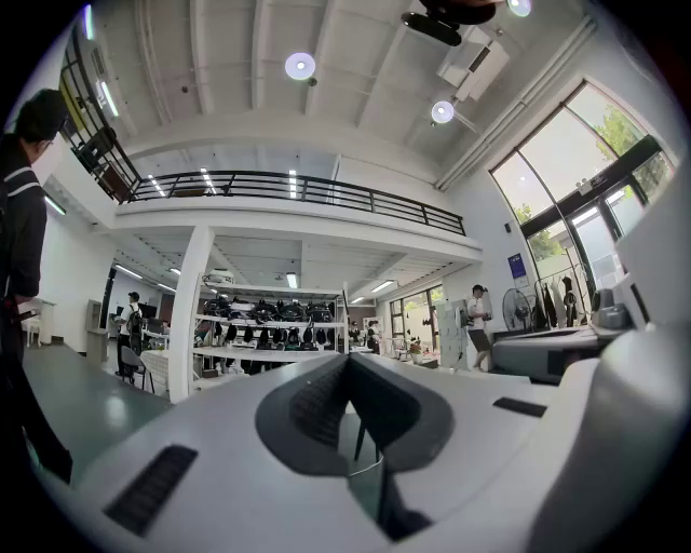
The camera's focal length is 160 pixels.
[request] Tell me how far into the scene the surface at (245,213) sits, measured from the camera. Answer in meters. Leave out the unit.
[reply] 1.92
[request] Tell me how far into the scene the surface at (306,158) sits, measured from the camera. Answer in meters. Leave out the unit.
[reply] 4.28
[request] Tell me how far into the scene the surface at (282,232) sits, measured from the camera. Answer in meters. Leave out the unit.
[reply] 2.05
[request] Tell me how far into the scene the surface at (442,165) sits, measured from the camera. Answer in meters. Leave out the unit.
[reply] 3.81
